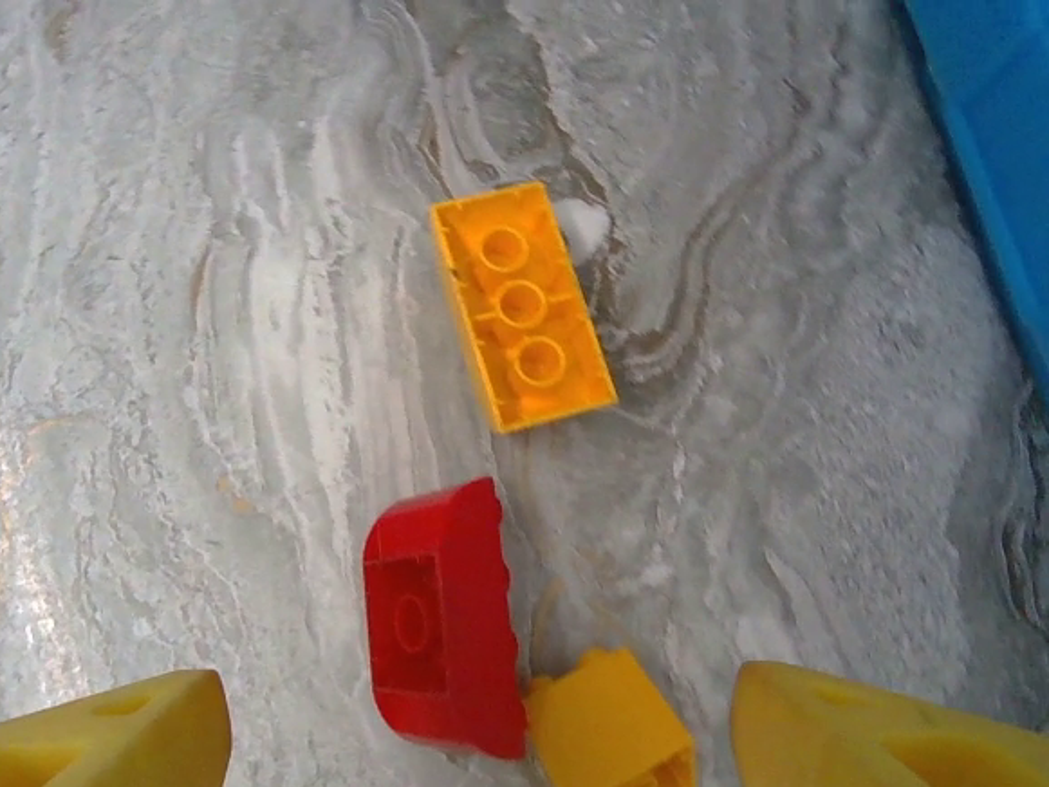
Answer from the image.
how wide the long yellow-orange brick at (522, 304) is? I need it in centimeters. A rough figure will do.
3 centimeters
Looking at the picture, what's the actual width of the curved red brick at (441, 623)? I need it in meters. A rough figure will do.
0.03 meters
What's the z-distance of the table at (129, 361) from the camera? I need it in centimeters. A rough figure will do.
19 centimeters
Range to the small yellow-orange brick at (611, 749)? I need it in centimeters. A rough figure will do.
16 centimeters
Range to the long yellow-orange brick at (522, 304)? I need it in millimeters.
185 millimeters
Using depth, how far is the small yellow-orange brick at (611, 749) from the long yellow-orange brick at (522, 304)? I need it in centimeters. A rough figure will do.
11 centimeters
